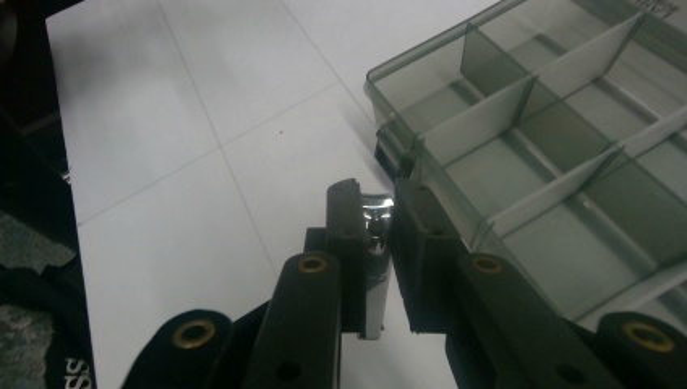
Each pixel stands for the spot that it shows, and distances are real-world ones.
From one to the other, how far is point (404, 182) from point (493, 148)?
121 mm

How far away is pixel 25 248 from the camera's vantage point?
42.29 inches

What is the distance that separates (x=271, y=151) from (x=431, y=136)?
0.11 meters

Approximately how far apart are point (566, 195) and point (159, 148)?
251 mm

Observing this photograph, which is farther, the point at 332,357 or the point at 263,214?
the point at 263,214

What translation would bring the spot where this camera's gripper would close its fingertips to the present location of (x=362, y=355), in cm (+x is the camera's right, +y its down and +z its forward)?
(0.0, 6.9, 5.3)

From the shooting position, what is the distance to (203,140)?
241 mm

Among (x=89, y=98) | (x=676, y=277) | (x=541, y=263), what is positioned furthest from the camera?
(x=89, y=98)

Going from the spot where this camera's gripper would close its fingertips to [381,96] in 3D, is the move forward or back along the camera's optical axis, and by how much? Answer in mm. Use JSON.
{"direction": "forward", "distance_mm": 61}

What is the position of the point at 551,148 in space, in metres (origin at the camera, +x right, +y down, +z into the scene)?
(0.107, -0.023, 0.179)

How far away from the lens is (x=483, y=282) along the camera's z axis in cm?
6.4

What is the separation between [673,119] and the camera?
142 mm

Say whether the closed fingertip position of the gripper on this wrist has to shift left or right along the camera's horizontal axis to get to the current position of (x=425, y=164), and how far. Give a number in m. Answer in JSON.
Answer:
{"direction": "right", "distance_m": 0.029}

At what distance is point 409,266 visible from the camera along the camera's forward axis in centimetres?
8.3

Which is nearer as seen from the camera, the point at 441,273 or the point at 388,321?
the point at 441,273

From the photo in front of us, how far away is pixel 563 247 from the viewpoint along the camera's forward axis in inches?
6.59

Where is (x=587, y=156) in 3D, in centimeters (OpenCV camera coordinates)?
(11.1, -1.7, 15.9)

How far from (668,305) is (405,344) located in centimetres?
11.2

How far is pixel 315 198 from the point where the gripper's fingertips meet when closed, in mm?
97

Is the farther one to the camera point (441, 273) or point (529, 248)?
point (529, 248)

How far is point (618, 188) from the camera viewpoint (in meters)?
0.15

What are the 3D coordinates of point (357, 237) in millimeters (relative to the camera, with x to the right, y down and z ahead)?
(3, 9, 77)

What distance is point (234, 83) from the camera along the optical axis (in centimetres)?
25.9

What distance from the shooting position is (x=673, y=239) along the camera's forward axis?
0.456 ft

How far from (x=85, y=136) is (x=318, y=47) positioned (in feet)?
0.62

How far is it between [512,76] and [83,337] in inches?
12.91

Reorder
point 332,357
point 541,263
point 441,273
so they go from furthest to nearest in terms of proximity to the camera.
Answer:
1. point 541,263
2. point 441,273
3. point 332,357
